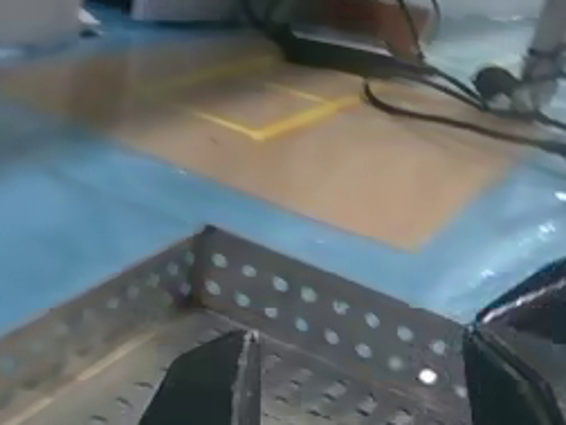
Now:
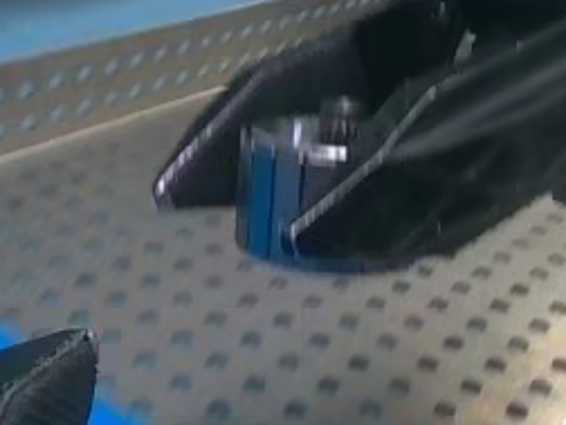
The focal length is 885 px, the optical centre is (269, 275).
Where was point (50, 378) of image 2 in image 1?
on the gripper
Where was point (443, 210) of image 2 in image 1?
moved
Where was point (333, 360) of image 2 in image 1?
out of view
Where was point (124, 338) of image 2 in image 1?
out of view
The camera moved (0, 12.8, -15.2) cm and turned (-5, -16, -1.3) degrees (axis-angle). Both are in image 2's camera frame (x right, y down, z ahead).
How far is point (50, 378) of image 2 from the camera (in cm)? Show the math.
Match in image 1: it moves with the camera, so can't triangulate
Estimated depth ~ 9.0 cm
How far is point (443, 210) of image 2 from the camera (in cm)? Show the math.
Match in image 1: it moved, so can't triangulate
Estimated depth ~ 13.9 cm
